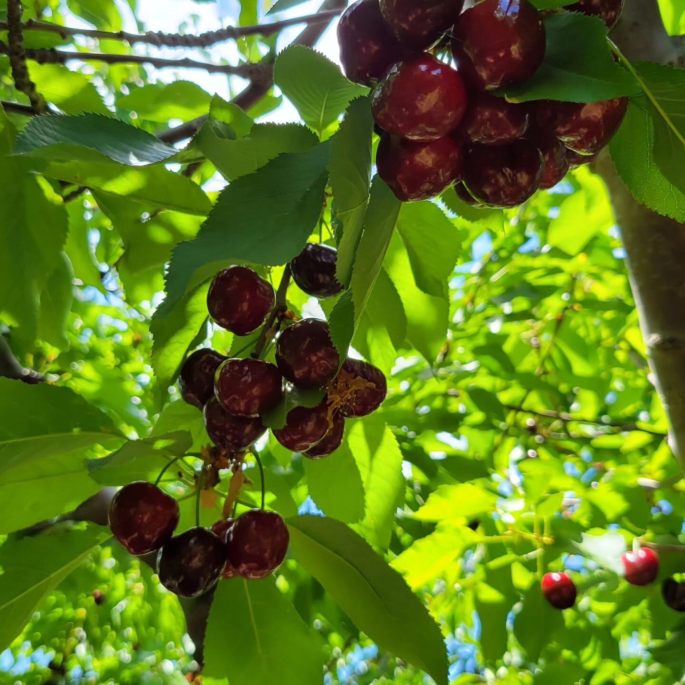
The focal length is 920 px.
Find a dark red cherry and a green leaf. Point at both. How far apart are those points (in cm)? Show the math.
Dark red cherry: at (419, 99), depth ≈ 23.8 cm
Green leaf: at (576, 65), depth ≈ 23.2 cm
Gap in the image plane ≈ 4.0 cm
Depth gap = 23.8 - 23.2 = 0.6 cm
Straight-line distance = √(gap in the image plane² + depth gap²) = √(4.0² + 0.6²) = 4.0 cm
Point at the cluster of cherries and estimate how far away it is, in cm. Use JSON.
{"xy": [244, 425], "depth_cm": 32.2}
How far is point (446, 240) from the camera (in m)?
0.36
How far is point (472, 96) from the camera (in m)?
0.25
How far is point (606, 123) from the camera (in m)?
0.25
